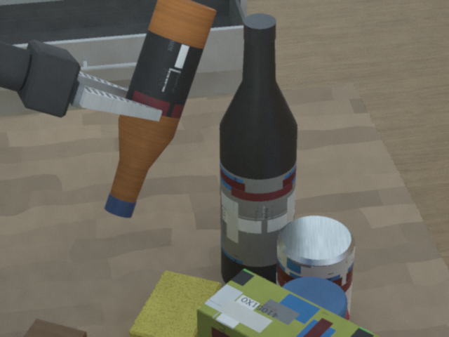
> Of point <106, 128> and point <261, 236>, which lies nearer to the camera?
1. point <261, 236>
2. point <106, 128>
1
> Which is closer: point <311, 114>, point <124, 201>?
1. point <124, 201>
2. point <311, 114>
1
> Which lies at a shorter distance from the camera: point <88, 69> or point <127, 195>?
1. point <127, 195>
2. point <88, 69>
1
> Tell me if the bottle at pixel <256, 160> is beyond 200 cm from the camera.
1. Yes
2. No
2
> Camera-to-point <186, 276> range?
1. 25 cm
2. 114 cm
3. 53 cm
2
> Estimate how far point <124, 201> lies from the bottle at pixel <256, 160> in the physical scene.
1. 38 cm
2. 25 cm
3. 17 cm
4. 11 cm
3
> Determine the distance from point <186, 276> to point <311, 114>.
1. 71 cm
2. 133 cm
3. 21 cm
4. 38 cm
4
